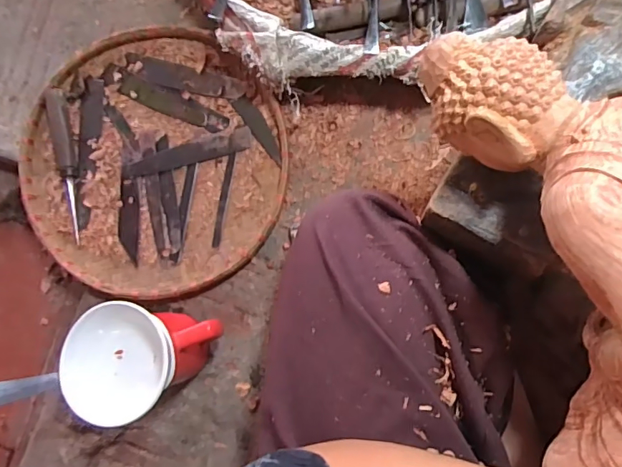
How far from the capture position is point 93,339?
1.380 ft

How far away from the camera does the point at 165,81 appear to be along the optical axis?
0.534 m

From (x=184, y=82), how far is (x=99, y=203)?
166mm

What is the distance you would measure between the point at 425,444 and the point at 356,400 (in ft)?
0.195

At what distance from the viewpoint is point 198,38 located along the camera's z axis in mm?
519

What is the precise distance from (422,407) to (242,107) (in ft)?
1.179

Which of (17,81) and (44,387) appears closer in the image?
(44,387)

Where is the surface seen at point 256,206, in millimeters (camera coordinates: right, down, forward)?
(-58, -29, 512)

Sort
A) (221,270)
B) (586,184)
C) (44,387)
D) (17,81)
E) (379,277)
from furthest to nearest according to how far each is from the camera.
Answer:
(17,81) > (221,270) > (44,387) > (379,277) > (586,184)

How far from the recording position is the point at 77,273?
1.753 feet

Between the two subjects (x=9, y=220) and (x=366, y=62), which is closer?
(x=366, y=62)

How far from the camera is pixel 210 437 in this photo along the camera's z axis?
1.663 ft

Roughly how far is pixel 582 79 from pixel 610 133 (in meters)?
0.095

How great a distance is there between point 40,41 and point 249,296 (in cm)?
38.3

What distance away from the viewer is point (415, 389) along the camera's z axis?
331 mm

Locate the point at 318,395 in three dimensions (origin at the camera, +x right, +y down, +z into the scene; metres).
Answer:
(0.006, 0.124, 0.359)

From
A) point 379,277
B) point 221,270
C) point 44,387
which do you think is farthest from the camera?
point 221,270

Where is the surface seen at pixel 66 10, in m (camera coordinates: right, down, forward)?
(-0.281, -0.258, 0.560)

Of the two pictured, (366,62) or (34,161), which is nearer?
(366,62)

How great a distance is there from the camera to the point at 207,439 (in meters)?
0.508

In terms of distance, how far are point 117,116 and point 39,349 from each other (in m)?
0.302

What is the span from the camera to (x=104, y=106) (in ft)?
1.791

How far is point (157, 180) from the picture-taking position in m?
0.532
